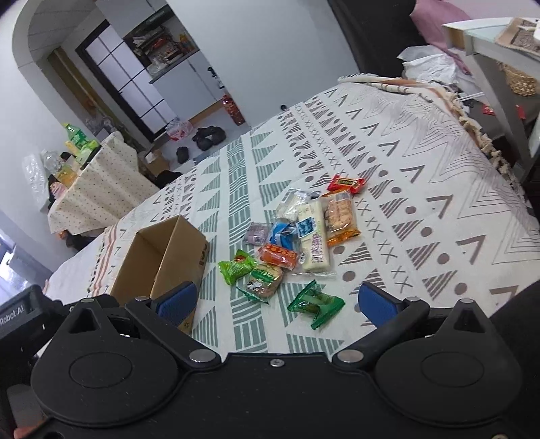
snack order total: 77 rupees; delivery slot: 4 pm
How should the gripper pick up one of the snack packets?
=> Pinch it gently by an edge so the wrapper doesn't tear and the contents aren't crushed.
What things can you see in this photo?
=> Snack packets, an open cardboard box, a patterned cloth, black gripper jaws, shoes
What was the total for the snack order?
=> 77 rupees
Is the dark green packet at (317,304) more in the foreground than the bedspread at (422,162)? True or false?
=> True.
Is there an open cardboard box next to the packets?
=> Yes, on the left
